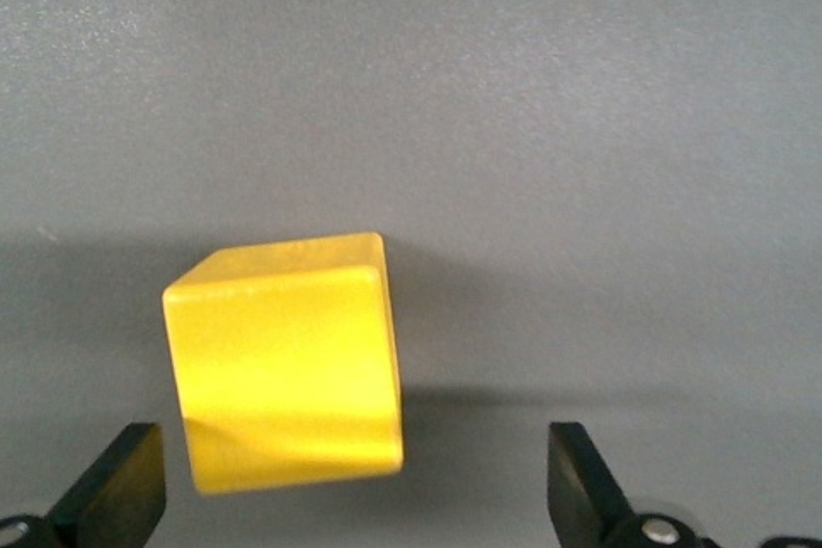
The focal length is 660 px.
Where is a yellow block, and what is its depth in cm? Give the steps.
Position in the image: (281, 325)
Edge pixels: (176, 376), (393, 351)
Size in pixels = sqrt((393 - 176)^2 + (376 - 351)^2) = 218 px
True size ≈ 4.6 cm
Depth = focal length * true size / size in pixels = 660 * 4.6 / 218 = 13.9 cm
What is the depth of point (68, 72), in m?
0.190
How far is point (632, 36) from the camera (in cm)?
19.3
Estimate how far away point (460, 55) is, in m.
0.192
